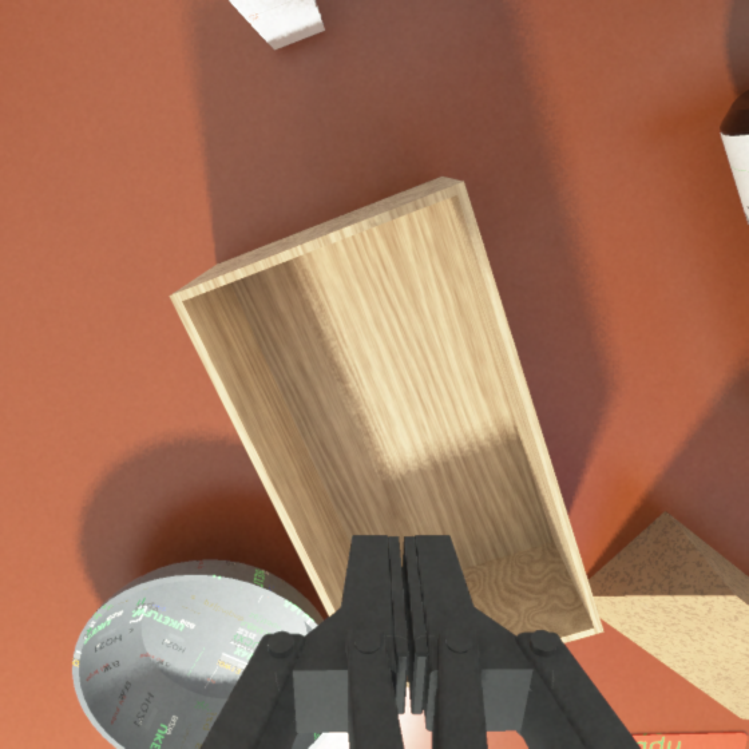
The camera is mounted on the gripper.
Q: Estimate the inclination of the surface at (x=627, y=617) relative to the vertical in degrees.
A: 47
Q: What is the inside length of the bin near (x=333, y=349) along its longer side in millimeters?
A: 139
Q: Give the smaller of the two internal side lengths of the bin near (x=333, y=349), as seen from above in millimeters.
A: 74
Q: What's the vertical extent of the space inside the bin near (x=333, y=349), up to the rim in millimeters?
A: 46
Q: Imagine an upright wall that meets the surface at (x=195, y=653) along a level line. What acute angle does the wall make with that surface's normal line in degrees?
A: 0
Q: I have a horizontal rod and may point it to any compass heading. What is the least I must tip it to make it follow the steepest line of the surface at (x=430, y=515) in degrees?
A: 0
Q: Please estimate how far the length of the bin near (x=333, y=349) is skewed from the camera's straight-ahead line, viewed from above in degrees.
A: 21
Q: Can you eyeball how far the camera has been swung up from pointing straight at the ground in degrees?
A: 20
